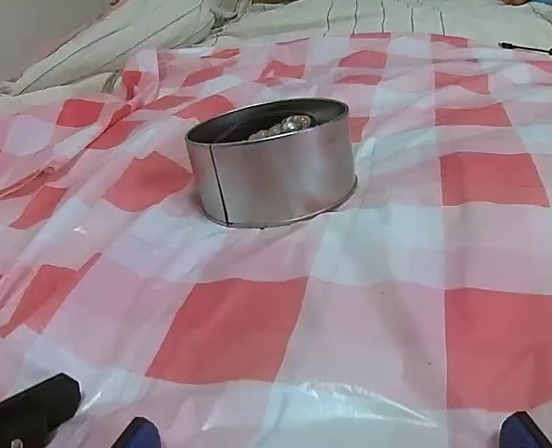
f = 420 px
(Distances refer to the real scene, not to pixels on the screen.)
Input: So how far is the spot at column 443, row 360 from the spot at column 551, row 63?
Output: 19.4 inches.
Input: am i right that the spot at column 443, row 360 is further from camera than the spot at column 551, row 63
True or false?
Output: False.
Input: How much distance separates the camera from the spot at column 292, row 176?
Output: 8.6 inches.
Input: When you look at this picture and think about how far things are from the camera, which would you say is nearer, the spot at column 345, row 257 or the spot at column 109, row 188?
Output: The spot at column 345, row 257.
